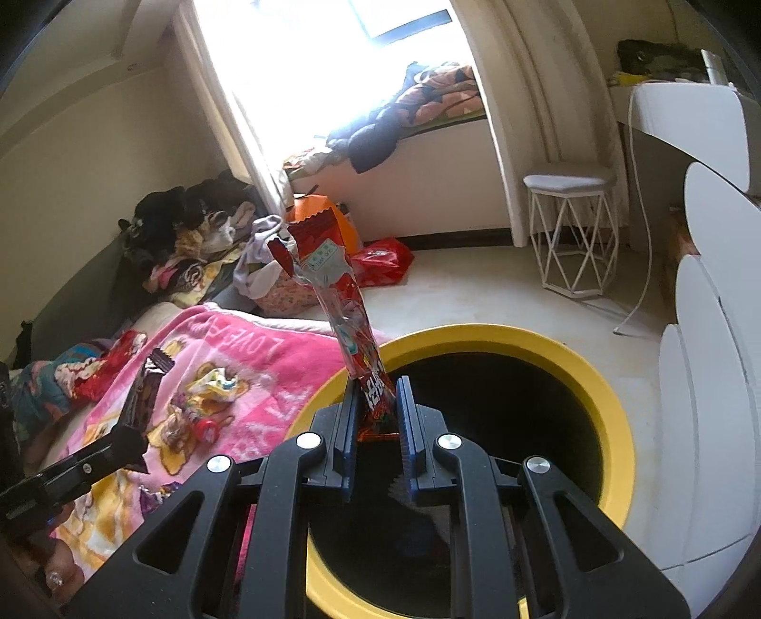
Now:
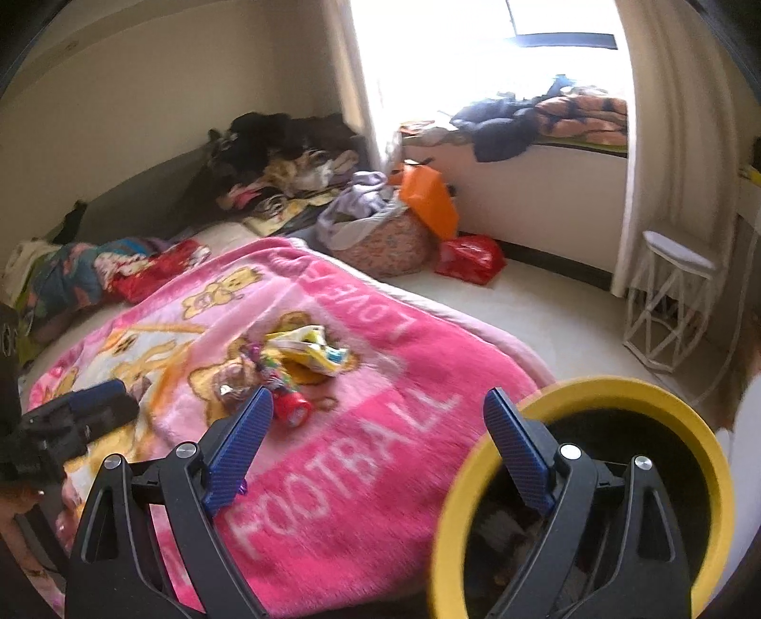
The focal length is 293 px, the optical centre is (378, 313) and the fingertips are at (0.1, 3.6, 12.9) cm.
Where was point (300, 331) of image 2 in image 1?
[207, 376]
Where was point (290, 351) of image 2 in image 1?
[202, 392]
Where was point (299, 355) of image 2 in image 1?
[208, 394]
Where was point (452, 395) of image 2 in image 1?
[306, 387]
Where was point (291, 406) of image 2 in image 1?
[202, 428]
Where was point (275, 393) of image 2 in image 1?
[193, 423]
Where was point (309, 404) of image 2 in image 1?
[215, 423]
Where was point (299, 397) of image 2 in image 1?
[208, 420]
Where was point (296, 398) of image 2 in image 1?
[205, 422]
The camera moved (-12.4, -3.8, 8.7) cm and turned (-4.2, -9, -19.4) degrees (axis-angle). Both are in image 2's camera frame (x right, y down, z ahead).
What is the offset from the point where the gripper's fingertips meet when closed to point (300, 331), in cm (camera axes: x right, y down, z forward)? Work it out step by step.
Match in image 1: (207, 376)
Lens distortion: too large to triangulate
Depth by eye: about 36.4 cm
Right of the camera: about -10.0 cm
Down from the camera: about 2.3 cm
Offset = (right, down, depth) - fingertips = (-10.0, 2.3, 36.4) - (0.1, 3.6, 12.9) = (-10.1, -1.3, 23.5) cm
Between the fingers? no
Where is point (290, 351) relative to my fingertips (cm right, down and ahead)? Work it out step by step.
Match in image 1: (202, 392)
Lens distortion: too large to triangulate
Depth by eye: about 34.2 cm
Right of the camera: about -10.6 cm
Down from the camera: about 4.6 cm
Offset = (right, down, depth) - fingertips = (-10.6, 4.6, 34.2) - (0.1, 3.6, 12.9) = (-10.7, 1.0, 21.3) cm
Between the fingers? no
